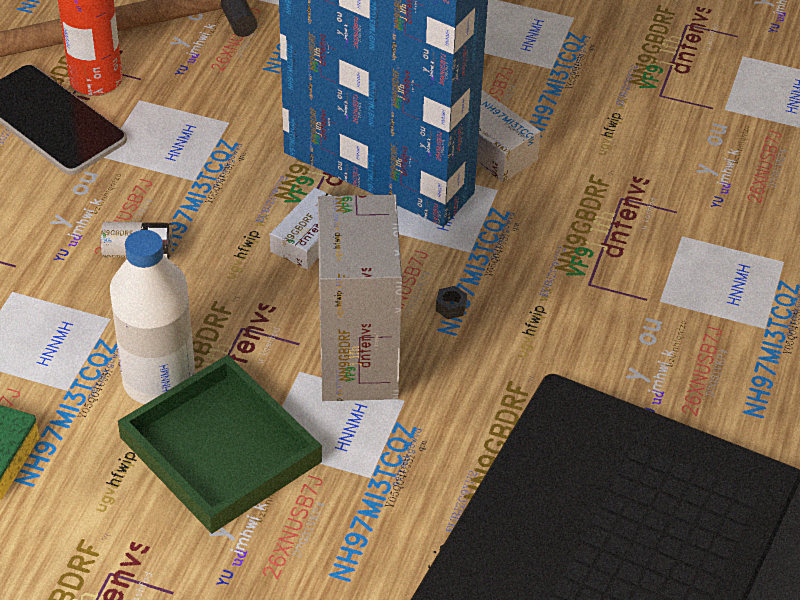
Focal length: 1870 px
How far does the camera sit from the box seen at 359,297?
151 cm
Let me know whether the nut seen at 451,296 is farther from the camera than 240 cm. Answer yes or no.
no
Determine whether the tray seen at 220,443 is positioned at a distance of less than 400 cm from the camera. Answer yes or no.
yes
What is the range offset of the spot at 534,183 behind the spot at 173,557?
30 cm
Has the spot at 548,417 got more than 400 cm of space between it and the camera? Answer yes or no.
no
